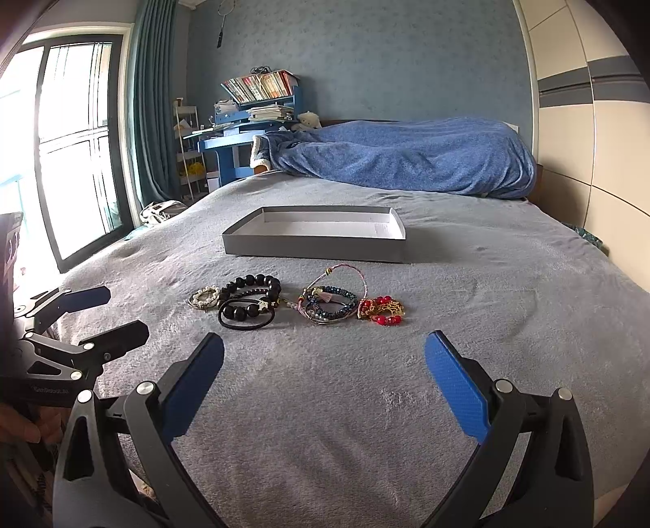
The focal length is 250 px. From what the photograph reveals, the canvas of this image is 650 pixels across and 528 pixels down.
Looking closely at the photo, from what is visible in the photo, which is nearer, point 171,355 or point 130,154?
point 171,355

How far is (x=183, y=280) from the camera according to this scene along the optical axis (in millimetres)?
339

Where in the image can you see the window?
(77,142)

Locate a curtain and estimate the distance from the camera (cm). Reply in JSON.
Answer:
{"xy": [150, 106], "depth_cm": 141.9}

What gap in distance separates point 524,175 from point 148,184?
2.51 metres

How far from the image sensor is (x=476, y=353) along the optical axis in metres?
0.19

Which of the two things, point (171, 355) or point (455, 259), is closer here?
point (171, 355)

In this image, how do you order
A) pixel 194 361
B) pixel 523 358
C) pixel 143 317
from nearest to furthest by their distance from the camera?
pixel 194 361, pixel 523 358, pixel 143 317

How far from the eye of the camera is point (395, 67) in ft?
4.54

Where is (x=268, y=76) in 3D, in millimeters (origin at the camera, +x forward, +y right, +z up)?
(1505, -418, 1487)

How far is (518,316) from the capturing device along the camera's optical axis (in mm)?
229

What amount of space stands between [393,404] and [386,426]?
0.02m

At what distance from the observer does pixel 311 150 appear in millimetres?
1158

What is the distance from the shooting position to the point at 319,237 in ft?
1.20

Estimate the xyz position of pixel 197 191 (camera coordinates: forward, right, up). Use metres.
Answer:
(2.170, -1.227, 0.744)

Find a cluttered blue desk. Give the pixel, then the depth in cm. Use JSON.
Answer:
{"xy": [244, 138], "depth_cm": 154.0}

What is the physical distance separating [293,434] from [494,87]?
7.490 ft

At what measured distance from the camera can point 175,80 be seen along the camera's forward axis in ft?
5.38

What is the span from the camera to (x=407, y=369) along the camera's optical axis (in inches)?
7.38

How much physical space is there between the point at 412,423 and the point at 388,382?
0.04m
